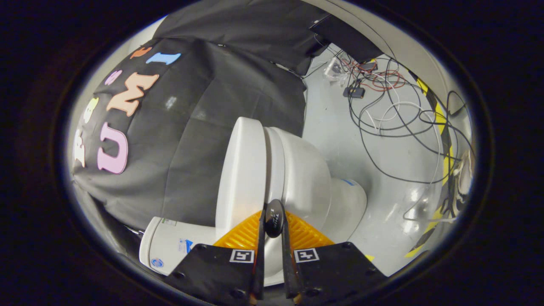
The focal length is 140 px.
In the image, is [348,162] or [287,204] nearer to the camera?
[287,204]

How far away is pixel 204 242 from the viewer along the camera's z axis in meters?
0.362

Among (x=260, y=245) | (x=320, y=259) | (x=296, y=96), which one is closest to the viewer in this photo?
(x=320, y=259)

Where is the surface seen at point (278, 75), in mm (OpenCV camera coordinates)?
(15, -705, 863)

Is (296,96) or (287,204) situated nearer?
(287,204)

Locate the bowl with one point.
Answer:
(306, 174)

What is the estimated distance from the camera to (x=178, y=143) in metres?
0.572

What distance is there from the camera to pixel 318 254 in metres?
0.060

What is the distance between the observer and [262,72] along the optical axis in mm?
803

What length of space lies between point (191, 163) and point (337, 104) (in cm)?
80.6

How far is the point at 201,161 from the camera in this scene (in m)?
0.627

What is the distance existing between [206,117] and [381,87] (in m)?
0.835

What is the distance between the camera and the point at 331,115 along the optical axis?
2.121 ft

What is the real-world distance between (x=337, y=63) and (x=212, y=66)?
764 mm

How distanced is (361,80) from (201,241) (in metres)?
1.007

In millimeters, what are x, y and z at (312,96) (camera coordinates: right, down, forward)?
(252, -500, 862)

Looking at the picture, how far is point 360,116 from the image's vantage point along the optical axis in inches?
18.37

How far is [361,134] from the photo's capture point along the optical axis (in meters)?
0.459
